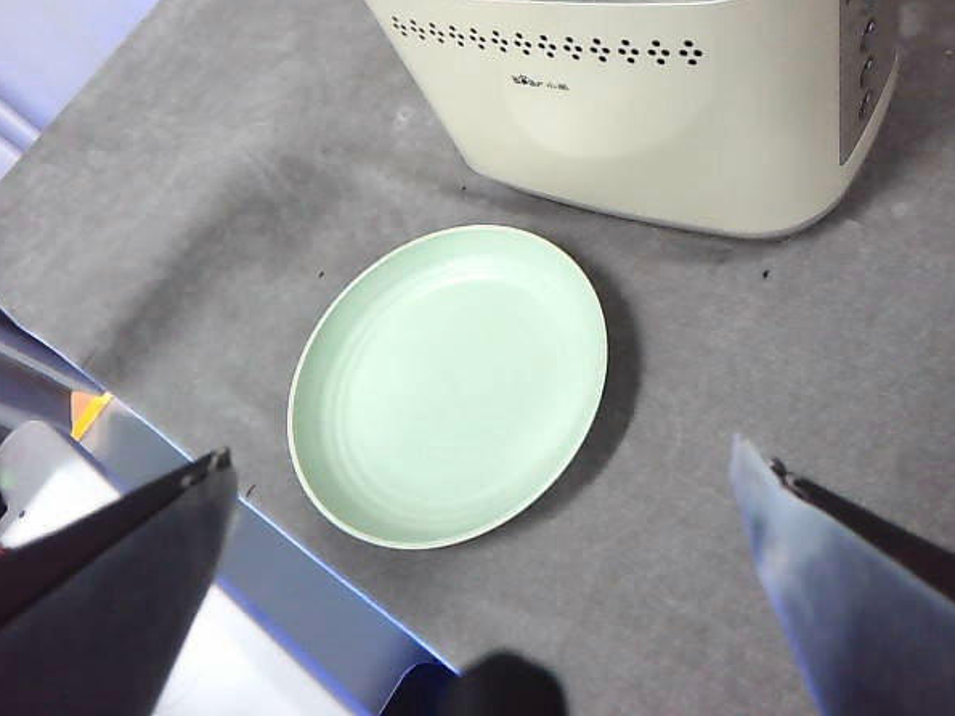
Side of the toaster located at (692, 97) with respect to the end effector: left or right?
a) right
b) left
a
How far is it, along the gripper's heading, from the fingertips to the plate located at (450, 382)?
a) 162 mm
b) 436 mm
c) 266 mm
c
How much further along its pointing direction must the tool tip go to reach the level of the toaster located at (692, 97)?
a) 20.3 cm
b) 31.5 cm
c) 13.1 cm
a
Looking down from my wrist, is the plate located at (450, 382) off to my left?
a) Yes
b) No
a
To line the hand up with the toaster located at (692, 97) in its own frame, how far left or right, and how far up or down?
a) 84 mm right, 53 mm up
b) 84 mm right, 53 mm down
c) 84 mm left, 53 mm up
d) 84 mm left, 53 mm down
a
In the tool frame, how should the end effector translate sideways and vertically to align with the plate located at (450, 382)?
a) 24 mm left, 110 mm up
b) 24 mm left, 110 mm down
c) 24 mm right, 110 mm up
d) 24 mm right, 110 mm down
b
